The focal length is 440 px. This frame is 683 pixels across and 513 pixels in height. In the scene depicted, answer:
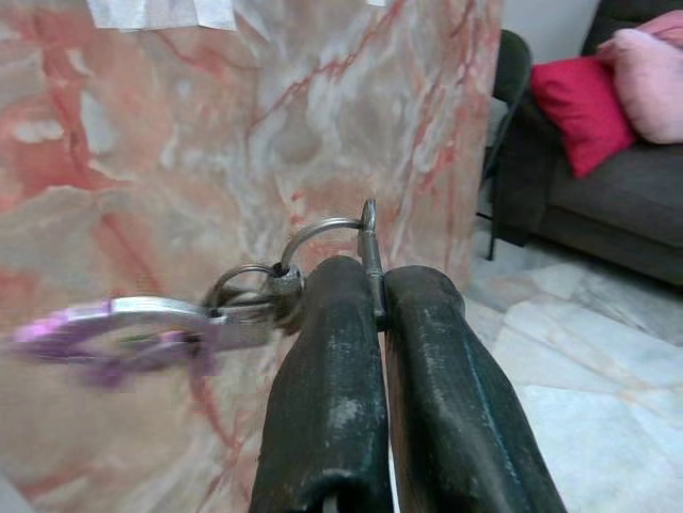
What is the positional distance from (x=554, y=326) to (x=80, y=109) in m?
1.243

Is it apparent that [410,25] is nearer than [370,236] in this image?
No

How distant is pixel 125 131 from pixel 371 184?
1.077 feet

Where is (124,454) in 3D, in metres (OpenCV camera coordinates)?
(-0.187, 0.166, 0.362)

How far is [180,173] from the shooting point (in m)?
0.328

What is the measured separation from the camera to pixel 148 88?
0.289 m

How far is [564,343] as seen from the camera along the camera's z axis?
3.807ft

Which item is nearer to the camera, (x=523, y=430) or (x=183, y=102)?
(x=523, y=430)

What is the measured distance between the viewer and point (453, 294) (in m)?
0.087

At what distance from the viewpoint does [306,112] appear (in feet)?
1.385

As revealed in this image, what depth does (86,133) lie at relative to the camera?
0.266 meters

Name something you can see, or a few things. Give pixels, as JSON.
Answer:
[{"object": "metal key ring", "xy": [319, 229]}]

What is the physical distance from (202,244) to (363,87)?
258 mm

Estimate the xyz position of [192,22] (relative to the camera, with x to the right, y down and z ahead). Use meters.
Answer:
(-0.108, -0.163, 0.301)

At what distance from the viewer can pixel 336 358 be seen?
62 mm

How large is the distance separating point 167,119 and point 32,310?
0.153 m

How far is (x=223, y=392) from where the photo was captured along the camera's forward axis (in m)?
0.443

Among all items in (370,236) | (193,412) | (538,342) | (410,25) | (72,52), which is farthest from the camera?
(538,342)
